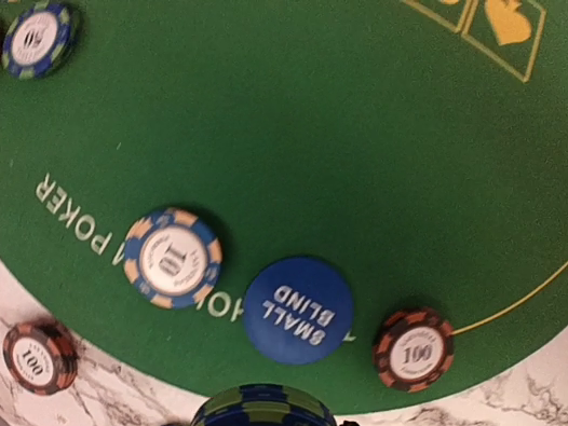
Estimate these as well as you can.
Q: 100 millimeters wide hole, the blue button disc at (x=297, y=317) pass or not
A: Yes
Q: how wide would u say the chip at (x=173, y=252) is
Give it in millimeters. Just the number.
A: 42
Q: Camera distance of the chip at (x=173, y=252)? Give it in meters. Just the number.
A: 0.149
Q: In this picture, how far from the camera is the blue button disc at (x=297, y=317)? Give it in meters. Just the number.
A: 0.159
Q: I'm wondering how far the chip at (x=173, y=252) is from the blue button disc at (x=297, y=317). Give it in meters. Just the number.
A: 0.059
